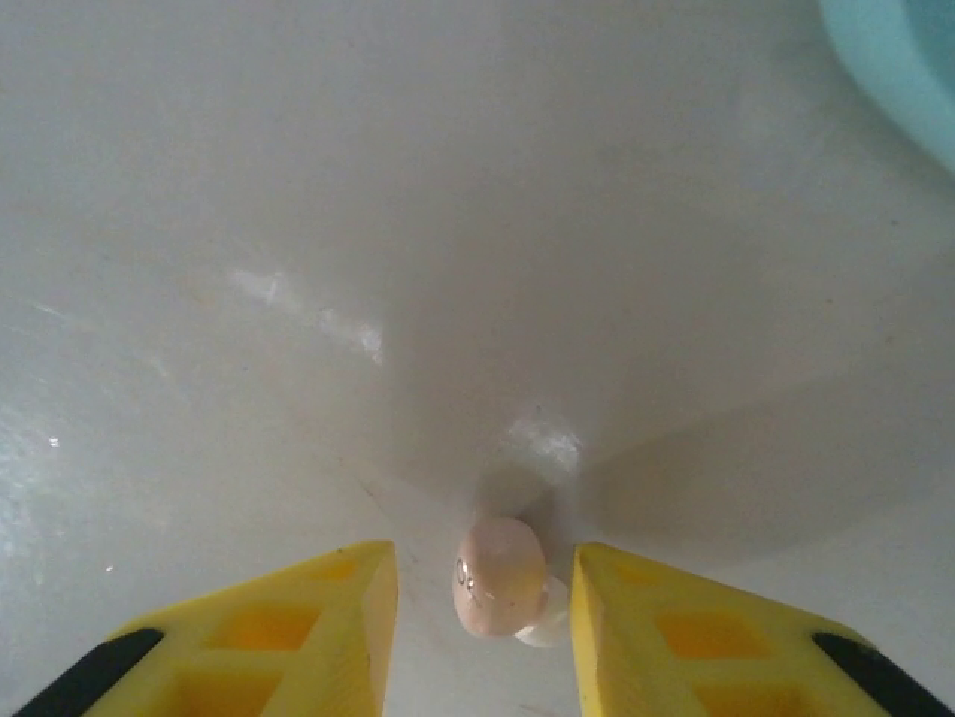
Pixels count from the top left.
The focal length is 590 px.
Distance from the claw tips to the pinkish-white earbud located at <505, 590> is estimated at 6 millimetres.
